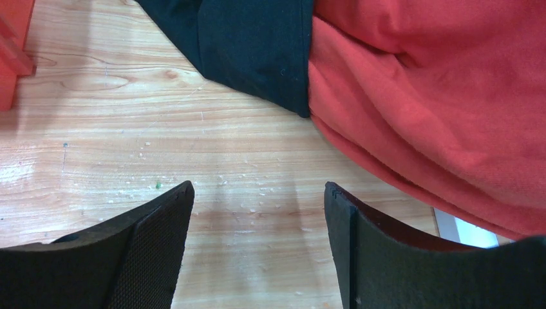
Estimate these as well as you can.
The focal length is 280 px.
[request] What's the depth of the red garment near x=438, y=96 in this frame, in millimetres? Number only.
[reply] 204
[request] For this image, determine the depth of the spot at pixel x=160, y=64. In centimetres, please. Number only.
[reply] 21.7
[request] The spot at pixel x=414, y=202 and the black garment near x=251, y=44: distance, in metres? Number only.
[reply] 0.171
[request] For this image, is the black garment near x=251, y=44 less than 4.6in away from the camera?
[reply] No
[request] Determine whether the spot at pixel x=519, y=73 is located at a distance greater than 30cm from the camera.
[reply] No
